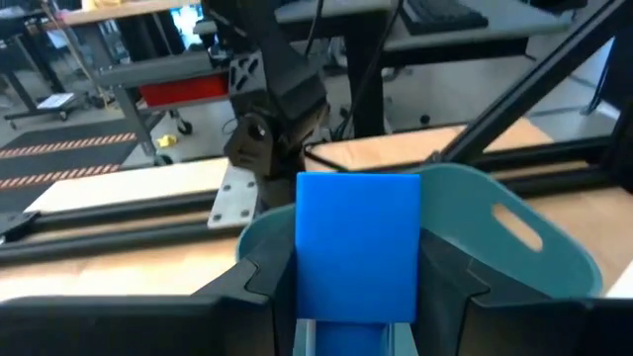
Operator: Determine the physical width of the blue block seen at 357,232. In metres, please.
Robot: 0.031
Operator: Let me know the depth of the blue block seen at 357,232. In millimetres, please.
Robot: 79
